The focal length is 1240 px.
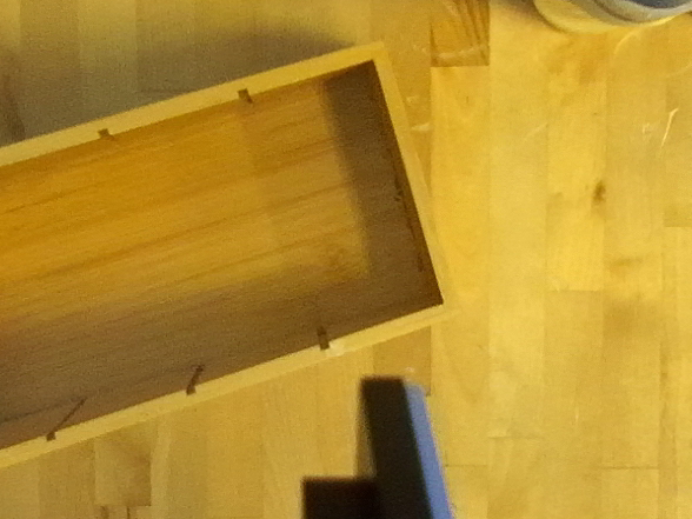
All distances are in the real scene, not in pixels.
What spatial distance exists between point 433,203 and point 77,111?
0.588 ft

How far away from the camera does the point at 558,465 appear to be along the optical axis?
620 millimetres

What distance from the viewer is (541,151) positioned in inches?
24.04

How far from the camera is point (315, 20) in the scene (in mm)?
602

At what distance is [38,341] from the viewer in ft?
1.957

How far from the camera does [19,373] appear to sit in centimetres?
59.7

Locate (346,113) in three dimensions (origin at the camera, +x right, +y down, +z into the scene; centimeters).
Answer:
(-0.1, -6.9, 59.2)

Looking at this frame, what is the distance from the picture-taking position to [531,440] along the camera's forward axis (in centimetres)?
61.9

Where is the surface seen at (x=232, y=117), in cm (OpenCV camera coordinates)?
(-5.5, -6.7, 59.2)

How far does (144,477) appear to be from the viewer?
2.008 feet

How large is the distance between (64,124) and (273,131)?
0.103 metres

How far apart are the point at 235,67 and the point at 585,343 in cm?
21.8

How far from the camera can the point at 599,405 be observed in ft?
2.032

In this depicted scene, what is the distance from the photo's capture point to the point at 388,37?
0.605 meters

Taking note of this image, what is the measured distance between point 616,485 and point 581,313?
0.290 ft

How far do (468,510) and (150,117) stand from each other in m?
0.256

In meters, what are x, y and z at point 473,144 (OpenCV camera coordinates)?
(0.061, -0.055, 0.609)

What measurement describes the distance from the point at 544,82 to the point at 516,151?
3.5cm
